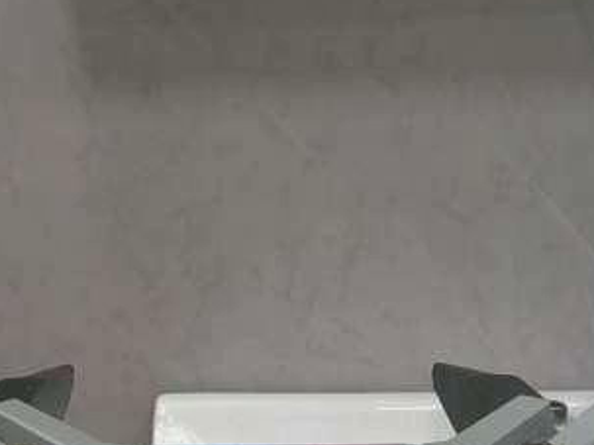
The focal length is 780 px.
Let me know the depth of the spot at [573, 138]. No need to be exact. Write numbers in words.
Twenty-four inches.
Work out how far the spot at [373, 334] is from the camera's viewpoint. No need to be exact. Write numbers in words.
Twenty-four inches.
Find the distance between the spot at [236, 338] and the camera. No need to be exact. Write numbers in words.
Twenty-four inches.
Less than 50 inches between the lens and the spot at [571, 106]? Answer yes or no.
Yes.
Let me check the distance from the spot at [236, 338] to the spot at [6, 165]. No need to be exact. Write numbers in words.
Nine inches.
